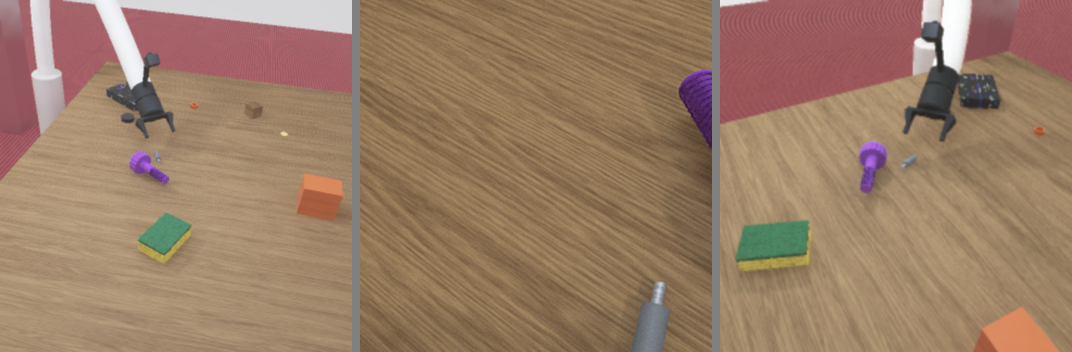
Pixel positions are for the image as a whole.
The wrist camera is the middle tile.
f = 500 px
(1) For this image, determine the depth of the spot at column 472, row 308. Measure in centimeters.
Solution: Close to 21.7 centimeters.
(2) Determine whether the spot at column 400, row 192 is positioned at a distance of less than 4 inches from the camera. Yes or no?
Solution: no
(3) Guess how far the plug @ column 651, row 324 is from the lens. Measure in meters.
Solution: It's about 0.187 meters away.
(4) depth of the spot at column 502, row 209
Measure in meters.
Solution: Estimated at 0.242 meters.
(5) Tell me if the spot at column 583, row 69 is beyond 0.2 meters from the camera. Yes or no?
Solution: yes
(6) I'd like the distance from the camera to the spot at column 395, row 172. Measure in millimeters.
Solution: It's 265 millimeters away.
